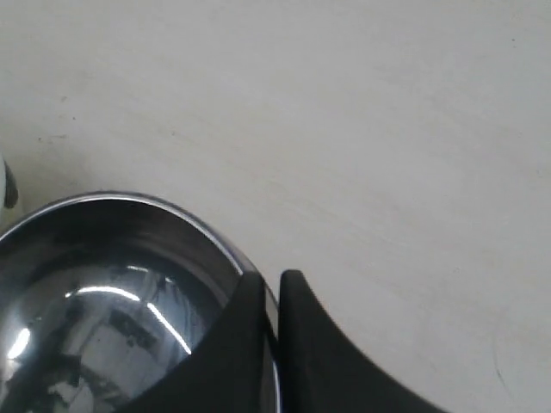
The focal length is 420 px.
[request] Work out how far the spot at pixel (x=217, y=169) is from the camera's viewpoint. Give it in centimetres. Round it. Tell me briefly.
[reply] About 25 centimetres.
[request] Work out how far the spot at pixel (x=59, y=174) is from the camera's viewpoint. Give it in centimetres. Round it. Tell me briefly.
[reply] About 25 centimetres.
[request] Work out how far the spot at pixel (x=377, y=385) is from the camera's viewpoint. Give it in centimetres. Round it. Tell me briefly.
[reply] About 7 centimetres.
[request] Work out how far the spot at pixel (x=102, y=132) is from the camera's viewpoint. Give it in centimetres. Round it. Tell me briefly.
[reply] About 26 centimetres.
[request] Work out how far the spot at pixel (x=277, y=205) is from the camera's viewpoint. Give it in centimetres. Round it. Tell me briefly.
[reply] About 24 centimetres.
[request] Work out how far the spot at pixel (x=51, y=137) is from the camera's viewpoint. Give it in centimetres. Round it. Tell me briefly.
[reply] About 26 centimetres.
